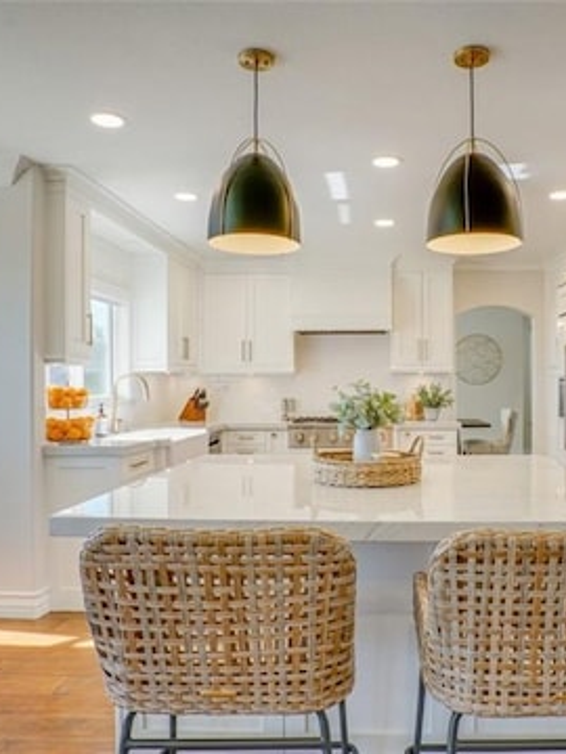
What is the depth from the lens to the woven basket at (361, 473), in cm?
216.2
